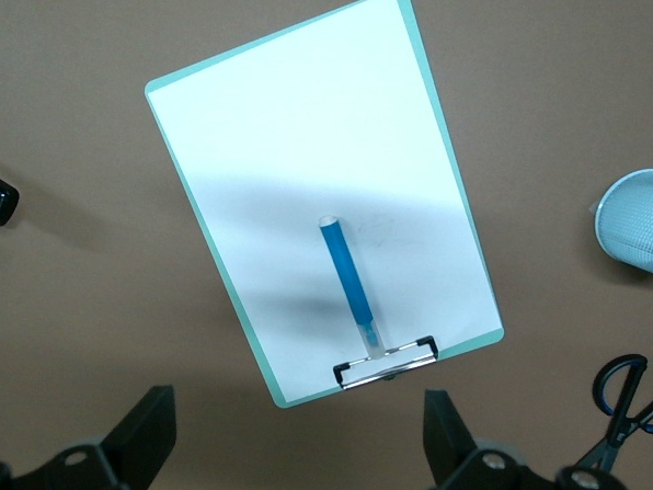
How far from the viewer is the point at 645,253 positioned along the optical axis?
30.3 centimetres

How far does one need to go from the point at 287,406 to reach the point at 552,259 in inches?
10.85

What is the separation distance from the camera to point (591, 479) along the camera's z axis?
0.311 feet

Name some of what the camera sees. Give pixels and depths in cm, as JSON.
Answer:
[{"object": "metal clip", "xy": [387, 360], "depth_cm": 38.5}, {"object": "marker", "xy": [347, 281], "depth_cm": 36.3}]

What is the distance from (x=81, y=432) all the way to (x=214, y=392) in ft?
0.462

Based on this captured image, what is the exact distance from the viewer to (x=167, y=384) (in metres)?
0.401

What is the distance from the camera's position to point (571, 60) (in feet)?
1.091

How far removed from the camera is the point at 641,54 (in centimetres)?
33.0

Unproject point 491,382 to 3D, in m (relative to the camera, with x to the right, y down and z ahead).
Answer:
(0.154, 0.128, 0.392)

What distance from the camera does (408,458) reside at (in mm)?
411

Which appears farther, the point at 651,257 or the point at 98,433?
the point at 98,433

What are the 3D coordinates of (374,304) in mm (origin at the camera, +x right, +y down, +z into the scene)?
(42, 53, 378)

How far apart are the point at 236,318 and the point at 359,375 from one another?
0.408 feet

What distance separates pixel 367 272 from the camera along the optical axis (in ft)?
1.221

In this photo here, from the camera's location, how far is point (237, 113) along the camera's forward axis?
347mm

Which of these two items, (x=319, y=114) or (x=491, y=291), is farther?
(x=491, y=291)

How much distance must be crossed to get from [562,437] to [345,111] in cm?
36.8
